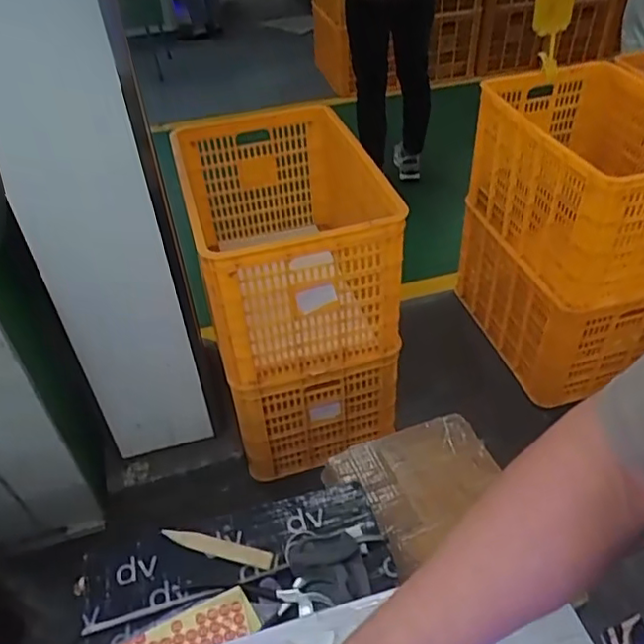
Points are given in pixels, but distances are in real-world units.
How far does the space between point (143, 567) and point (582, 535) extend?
1.918 feet

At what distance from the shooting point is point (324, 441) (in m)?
1.674

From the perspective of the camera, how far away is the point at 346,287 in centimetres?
133.3

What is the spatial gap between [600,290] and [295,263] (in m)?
0.842

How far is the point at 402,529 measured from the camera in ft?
2.900

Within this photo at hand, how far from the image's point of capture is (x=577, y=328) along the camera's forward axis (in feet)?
5.441

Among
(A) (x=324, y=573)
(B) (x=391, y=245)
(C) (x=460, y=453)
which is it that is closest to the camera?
(A) (x=324, y=573)

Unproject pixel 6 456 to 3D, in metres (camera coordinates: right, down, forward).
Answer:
(-0.706, 0.302, 1.363)

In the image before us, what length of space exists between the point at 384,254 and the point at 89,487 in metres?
0.961

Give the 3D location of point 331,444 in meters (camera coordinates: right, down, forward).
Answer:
(0.026, 0.342, 1.697)

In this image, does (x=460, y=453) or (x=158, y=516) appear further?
(x=158, y=516)

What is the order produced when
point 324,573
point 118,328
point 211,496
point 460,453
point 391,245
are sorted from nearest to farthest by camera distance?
point 324,573 → point 460,453 → point 391,245 → point 118,328 → point 211,496

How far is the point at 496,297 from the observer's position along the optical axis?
1967 millimetres

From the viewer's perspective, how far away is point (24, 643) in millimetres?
1357

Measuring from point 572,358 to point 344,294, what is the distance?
0.781 metres

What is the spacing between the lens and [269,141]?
1.724 m

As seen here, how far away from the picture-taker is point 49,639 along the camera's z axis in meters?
1.398

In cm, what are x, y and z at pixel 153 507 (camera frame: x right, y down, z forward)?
(-45.7, 50.3, 165.5)

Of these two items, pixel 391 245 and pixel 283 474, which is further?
pixel 283 474

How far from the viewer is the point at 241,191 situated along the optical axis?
1.826m

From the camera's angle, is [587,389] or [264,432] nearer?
[264,432]

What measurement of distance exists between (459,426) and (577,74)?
1284 millimetres

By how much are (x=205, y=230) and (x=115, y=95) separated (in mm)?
710
